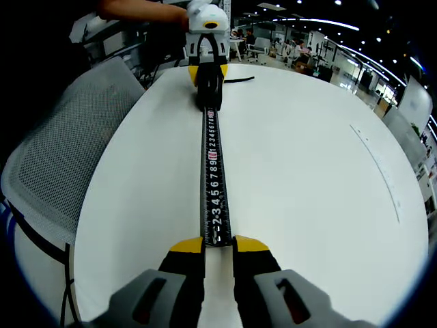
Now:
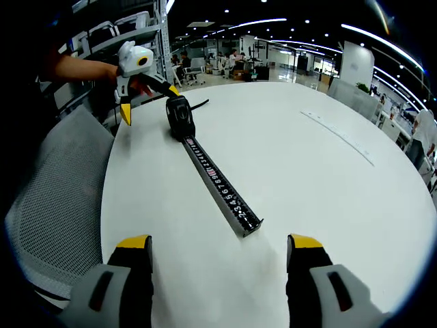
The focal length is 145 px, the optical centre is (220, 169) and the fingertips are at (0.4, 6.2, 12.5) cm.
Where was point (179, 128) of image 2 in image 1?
[204, 96]
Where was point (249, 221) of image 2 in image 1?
[220, 233]
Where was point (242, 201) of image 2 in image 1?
[226, 206]
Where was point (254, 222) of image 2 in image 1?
[224, 237]
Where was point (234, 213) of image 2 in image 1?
[208, 216]
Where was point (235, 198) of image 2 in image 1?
[221, 198]
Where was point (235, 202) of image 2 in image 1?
[218, 202]
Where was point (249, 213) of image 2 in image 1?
[226, 224]
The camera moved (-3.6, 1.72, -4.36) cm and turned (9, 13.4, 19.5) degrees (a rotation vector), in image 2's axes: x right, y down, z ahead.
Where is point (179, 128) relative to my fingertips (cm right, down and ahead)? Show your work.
Match in image 1: (204, 96)
Lens distortion: small
Corrected for the turn = (204, 96) rotated by (-9, -13.4, -19.5) degrees = (150, 133)
Parallax in x = 150 − 179 = -29 px
Pixels from centre = 150 − 220 = -70 px
Depth = (focal length × move right − pixels from centre × move ahead) ÷ parallax = (145 × (-3.6) − (-70) × (-4.36)) ÷ (-29) = (-522 − 305.2) ÷ (-29) = -827.2 ÷ (-29) = 28.5 cm
Right of the camera ≈ -8.7 cm
Down from the camera ≈ -8.6 cm
From the fingertips = (right, down, depth) − fingertips = (-8.7, -8.6, 28.5) − (0.4, 6.2, 12.5) = (-9.1, -14.8, 16.0) cm
If I closed now, would that point be between the fingertips? no
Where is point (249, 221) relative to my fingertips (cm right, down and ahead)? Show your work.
Match in image 1: (220, 233)
Lens distortion: small
Corrected for the turn = (220, 233) rotated by (-9, -13.4, -19.5) degrees = (213, 265)
Parallax in y = 265 − 221 = 44 px
Pixels from centre = 265 − 169 = 96 px
Depth = (focal length × move down − pixels from centre × move ahead) ÷ parallax = (145 × 1.72 − 96 × (-4.36)) ÷ 44 = (249.4 − (-418.56)) ÷ 44 = 667.96 ÷ 44 = 15.2 cm
Right of the camera ≈ 3.2 cm
Down from the camera ≈ 5.8 cm
From the fingertips = (right, down, depth) − fingertips = (3.2, 5.8, 15.2) − (0.4, 6.2, 12.5) = (2.8, -0.4, 2.7) cm
If I closed now, would that point be between the fingertips? no
